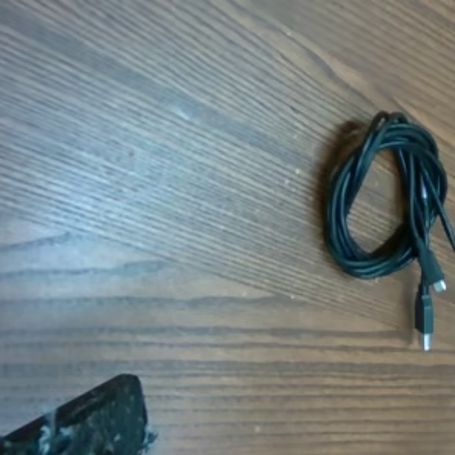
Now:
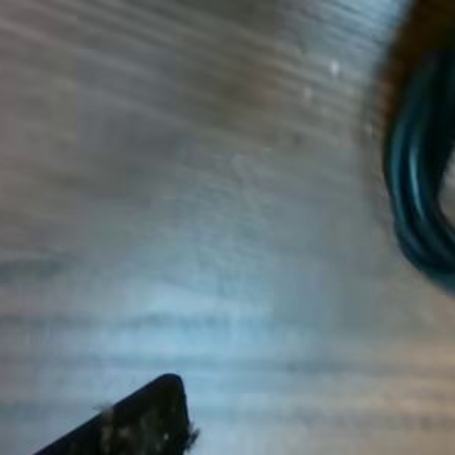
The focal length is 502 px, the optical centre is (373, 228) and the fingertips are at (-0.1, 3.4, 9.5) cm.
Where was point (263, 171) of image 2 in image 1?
[266, 217]
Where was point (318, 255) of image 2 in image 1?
[289, 259]
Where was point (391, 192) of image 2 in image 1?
[327, 230]
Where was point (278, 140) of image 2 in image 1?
[274, 202]
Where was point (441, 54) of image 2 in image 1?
[351, 171]
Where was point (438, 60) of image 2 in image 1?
[351, 174]
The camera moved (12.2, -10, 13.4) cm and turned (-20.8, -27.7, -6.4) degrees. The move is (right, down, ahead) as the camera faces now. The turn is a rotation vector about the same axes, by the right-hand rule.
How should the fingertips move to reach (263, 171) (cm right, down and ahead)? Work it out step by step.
In image 1: (266, 217)
Lens distortion: small
Corrected for the turn = (266, 217) rotated by (20.8, 27.7, 6.4) degrees = (531, 20)
Shift in x = 531 - 263 = 268 px
Pixels from centre = 531 - 373 = 158 px
Depth = (focal length · move right - pixels from centre · move ahead) / shift = (502 · 12.2 - 158 · 13.4) / 268 = (6124.4 - 2117.2) / 268 = 4007.2 / 268 = 15.0 cm
Right of the camera = (x - centre x) · depth / focal length = (263 - 373) · 15.0 / 502 = -3.3 cm
Down from the camera = (y - centre y) · depth / focal length = (171 - 228) · 15.0 / 502 = -1.7 cm
Offset = (right, down, depth) - fingertips = (-3.3, -1.7, 15.0) - (-0.1, 3.4, 9.5) = (-3.2, -5.1, 5.5) cm
Between the fingers? no
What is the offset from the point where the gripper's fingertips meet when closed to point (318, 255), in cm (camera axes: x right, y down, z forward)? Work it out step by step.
In image 1: (289, 259)
Lens distortion: small
Corrected for the turn = (289, 259) rotated by (20.8, 27.7, 6.4) degrees = (550, 70)
Shift in x = 550 - 318 = 232 px
Pixels from centre = 550 - 373 = 177 px
Depth = (focal length · move right - pixels from centre · move ahead) / shift = (502 · 12.2 - 177 · 13.4) / 232 = (6124.4 - 2371.8) / 232 = 3752.6 / 232 = 16.2 cm
Right of the camera = (x - centre x) · depth / focal length = (318 - 373) · 16.2 / 502 = -1.8 cm
Down from the camera = (y - centre y) · depth / focal length = (255 - 228) · 16.2 / 502 = 0.9 cm
Offset = (right, down, depth) - fingertips = (-1.8, 0.9, 16.2) - (-0.1, 3.4, 9.5) = (-1.7, -2.5, 6.7) cm
Between the fingers? no
